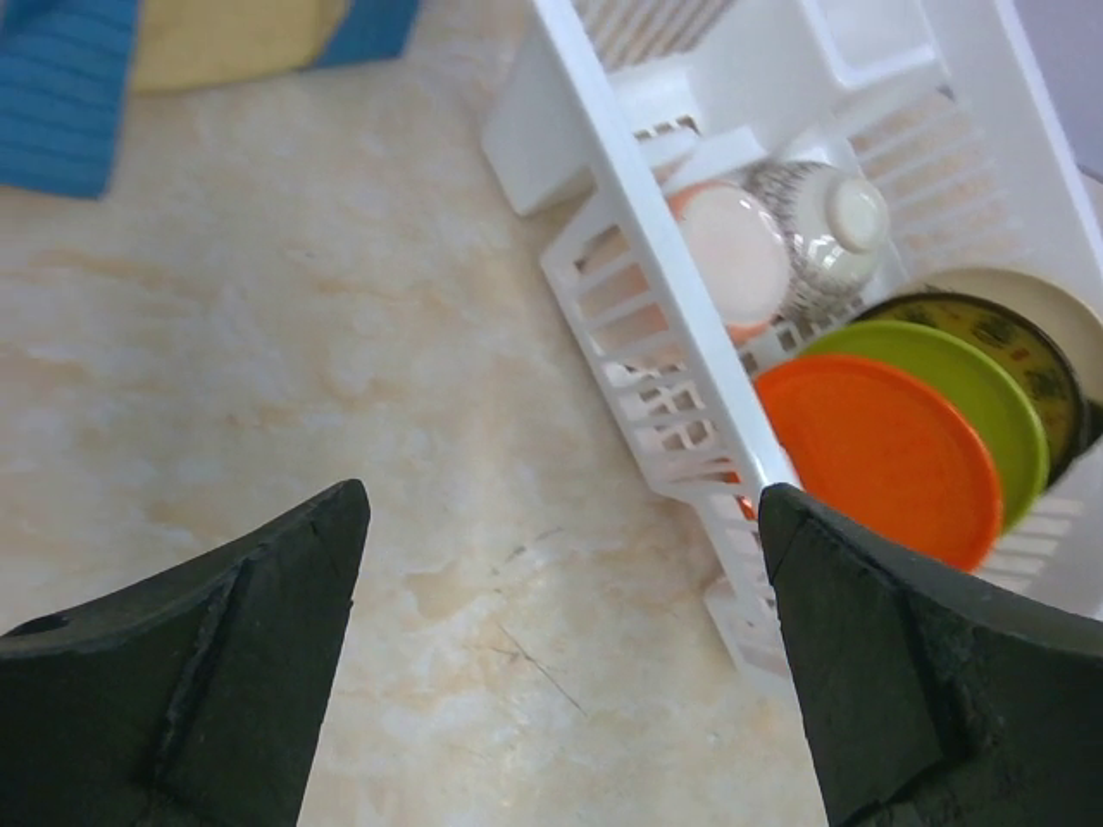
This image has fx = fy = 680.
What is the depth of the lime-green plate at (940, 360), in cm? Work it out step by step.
Physical span ≈ 12.3 cm
Opposite edges: (860, 322), (1044, 484)
Apparent span = √((1044 − 860)² + (484 − 322)²) = 245 px
Depth = focal length × physical span / apparent span = 680 × 12.3 / 245 = 34.1 cm
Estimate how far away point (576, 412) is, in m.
0.399
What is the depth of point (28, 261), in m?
0.290
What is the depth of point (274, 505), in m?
0.324
